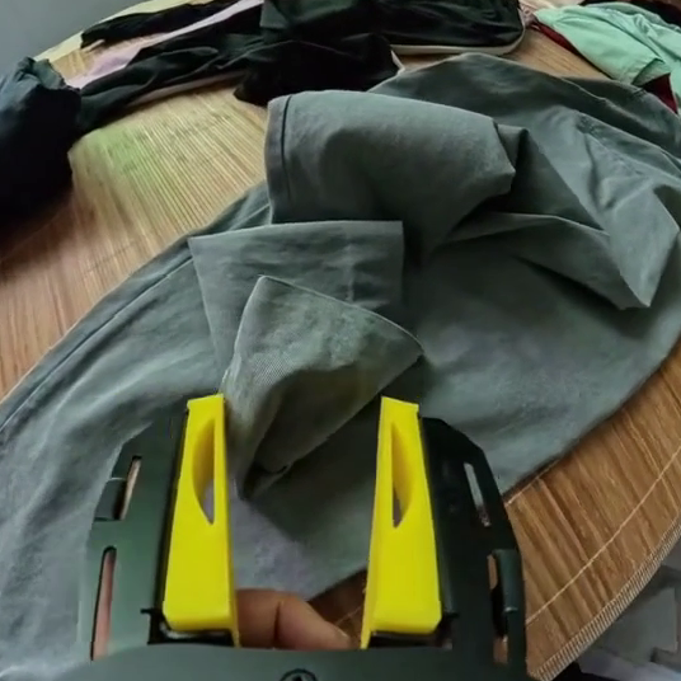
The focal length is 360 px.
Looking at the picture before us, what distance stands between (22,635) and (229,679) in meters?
0.294

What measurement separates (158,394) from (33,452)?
0.124 meters

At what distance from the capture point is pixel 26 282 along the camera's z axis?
28.4 centimetres

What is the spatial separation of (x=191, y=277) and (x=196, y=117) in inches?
10.48

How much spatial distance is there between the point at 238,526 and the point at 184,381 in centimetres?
10.4

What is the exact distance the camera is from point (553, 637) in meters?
0.154

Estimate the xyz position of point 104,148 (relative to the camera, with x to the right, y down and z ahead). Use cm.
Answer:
(-29.3, -26.8, 37.6)

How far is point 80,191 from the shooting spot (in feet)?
1.116

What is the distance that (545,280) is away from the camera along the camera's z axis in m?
0.262

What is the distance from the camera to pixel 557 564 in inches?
6.96

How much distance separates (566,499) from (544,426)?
51 millimetres

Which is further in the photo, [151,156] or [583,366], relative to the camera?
[151,156]

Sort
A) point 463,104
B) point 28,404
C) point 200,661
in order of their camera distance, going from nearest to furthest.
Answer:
point 200,661, point 28,404, point 463,104

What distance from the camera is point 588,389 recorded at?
0.226 meters

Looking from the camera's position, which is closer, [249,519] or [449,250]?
[249,519]

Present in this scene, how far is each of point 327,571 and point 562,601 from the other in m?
0.157

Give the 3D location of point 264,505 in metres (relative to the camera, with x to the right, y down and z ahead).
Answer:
(-0.044, 0.096, 0.192)

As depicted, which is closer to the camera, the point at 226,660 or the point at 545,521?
the point at 226,660

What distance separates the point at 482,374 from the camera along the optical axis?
22.9cm

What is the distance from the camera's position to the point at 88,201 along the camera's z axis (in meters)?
0.330

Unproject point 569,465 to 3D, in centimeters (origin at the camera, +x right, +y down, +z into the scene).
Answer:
(15.7, 7.6, 20.6)

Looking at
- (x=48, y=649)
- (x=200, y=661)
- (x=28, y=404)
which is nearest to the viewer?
(x=200, y=661)

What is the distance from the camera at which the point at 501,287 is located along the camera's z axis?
25.7 centimetres
